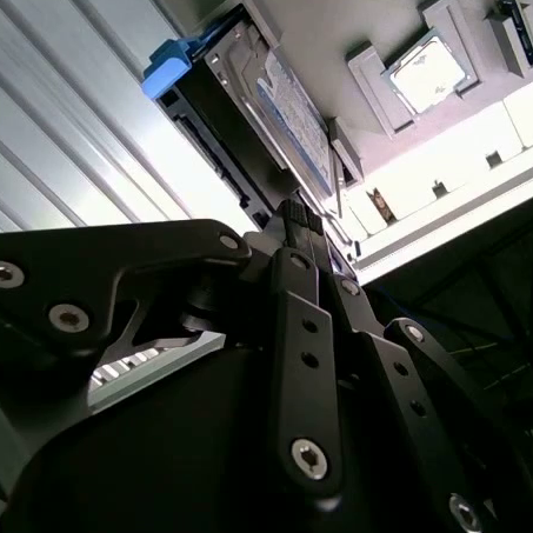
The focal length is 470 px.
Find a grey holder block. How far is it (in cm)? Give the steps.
Position in the image: (365, 64)
Endpoints: (358, 50), (400, 129)
Size in pixels = √((400 - 358)² + (129 - 50)²) = 89 px
Actual size ≈ 5.5 cm
Distance = focal length · actual size / size in pixels = 470 · 5.5 / 89 = 29.0 cm
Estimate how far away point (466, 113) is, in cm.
29.3
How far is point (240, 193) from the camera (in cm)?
17.2
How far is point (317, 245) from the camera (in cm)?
14.4
